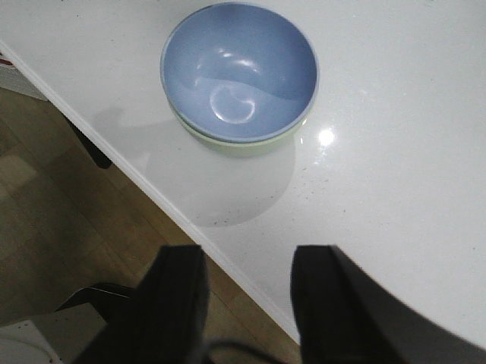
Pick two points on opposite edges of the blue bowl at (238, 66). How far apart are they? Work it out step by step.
Physical span ≈ 13.6 cm
Edges: (161, 73), (317, 73)
Apparent span = 317 - 161 = 156 px
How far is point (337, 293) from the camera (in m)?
0.088
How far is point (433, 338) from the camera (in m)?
0.069
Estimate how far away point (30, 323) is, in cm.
66.2
